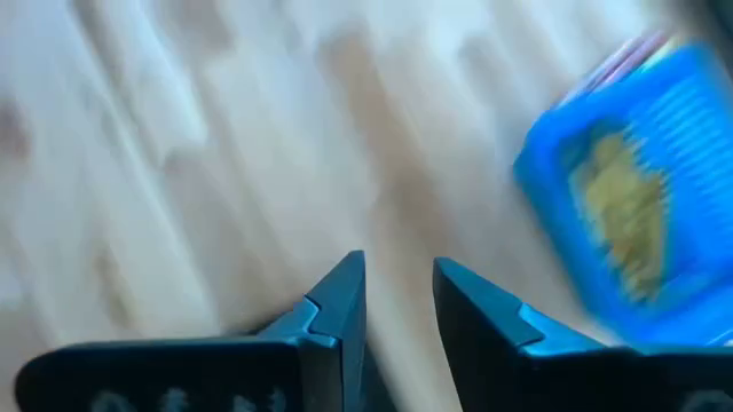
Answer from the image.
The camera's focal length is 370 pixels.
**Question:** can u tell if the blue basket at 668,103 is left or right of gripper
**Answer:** right

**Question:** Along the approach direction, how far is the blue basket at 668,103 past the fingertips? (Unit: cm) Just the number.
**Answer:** 15.8

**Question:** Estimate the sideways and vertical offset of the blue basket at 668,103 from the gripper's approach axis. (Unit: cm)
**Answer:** right by 18.6 / up by 3.4

